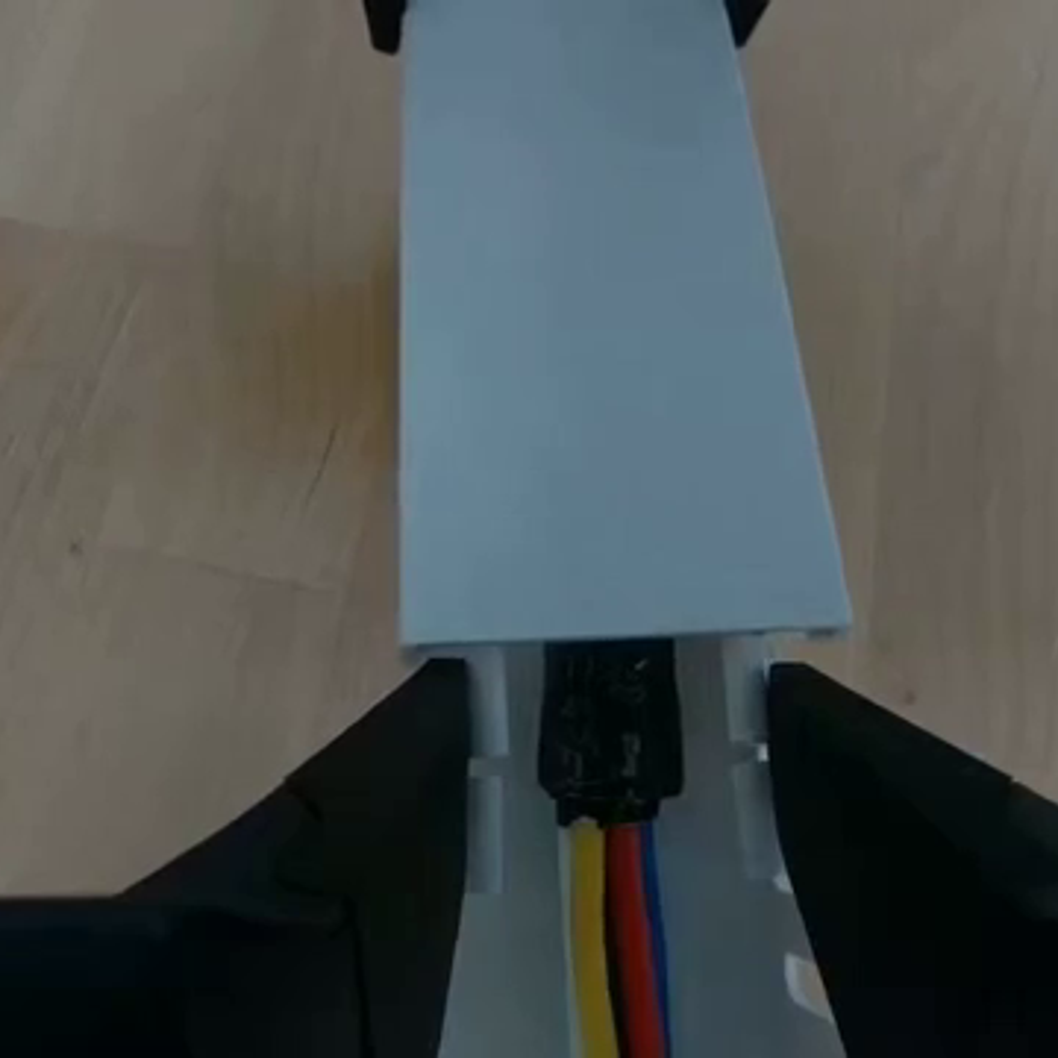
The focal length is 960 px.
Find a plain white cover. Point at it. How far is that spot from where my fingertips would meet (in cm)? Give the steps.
Where the fingertips would meet: at (610, 697), depth: about 10.9 cm
Plain white cover: at (612, 474), depth: about 10.8 cm
Ahead = object depth - fingertip depth = 10.8 - 10.9 = -0.1 cm
Right of the fingertips: about 0.0 cm
Down from the fingertips: about -2.5 cm
Total distance = sqrt(ahead^2 + right^2 + down^2) = sqrt((-0.1)^2 + 0.0^2 + (-2.5)^2) = 2.5 cm
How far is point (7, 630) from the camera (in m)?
0.154
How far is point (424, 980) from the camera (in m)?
0.079
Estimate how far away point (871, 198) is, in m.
0.181
